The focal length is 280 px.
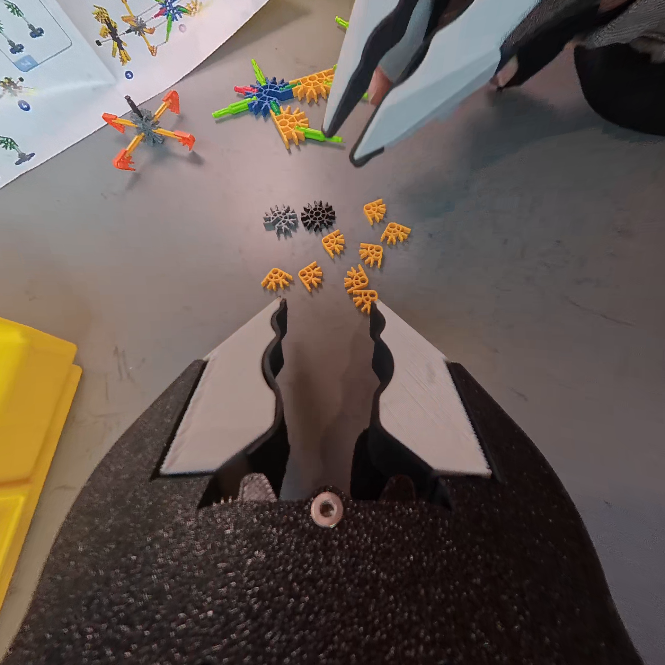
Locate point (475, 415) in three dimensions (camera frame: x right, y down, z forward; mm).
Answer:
(39, 23, 76)

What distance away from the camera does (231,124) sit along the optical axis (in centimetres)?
22.2

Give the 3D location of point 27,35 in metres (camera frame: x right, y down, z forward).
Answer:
(-0.226, -0.220, 0.207)

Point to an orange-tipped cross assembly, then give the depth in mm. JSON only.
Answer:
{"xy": [147, 126], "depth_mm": 205}

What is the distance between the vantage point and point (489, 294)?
0.165m

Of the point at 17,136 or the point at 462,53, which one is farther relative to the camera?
the point at 17,136

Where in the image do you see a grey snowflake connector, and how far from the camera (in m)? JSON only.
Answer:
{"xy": [280, 220], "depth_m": 0.190}

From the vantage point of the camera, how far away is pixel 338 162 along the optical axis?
204mm

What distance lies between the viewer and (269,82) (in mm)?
226

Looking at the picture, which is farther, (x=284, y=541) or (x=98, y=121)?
(x=98, y=121)

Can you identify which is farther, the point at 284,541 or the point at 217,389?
the point at 217,389

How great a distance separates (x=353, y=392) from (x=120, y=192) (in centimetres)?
22.4

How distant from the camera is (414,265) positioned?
0.174m

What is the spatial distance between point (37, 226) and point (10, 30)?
0.144 meters

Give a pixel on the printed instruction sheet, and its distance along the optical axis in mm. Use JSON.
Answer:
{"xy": [53, 53], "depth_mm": 218}

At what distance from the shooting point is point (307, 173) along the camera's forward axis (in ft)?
0.665

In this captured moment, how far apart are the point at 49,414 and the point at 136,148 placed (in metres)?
0.206

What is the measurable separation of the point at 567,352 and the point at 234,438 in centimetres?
17.4

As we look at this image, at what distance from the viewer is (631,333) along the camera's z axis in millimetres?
153

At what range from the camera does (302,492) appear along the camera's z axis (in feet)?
0.453
